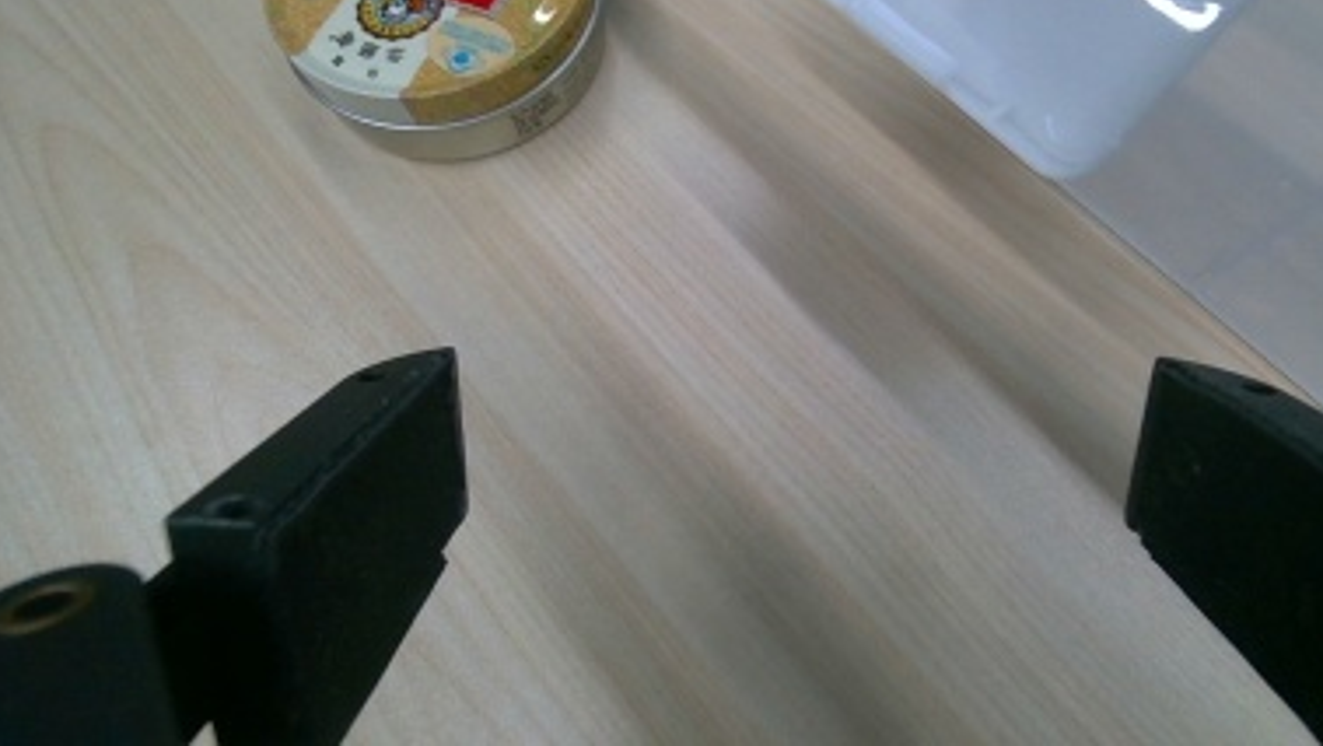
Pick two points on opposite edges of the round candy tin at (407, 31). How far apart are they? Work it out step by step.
Real span: about 6.7 cm
Endpoints: (274, 31), (600, 31)
Span in the image = 600 - 274 = 326 px
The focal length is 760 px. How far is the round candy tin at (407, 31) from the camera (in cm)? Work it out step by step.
Depth = focal length * real span / span in the image = 760 * 6.7 / 326 = 15.6 cm
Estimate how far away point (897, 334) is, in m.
0.156
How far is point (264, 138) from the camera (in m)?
0.175
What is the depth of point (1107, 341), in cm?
15.5
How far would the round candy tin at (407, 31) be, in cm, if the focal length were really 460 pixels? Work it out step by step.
Depth = focal length * real span / span in the image = 460 * 6.7 / 326 = 9.5 cm
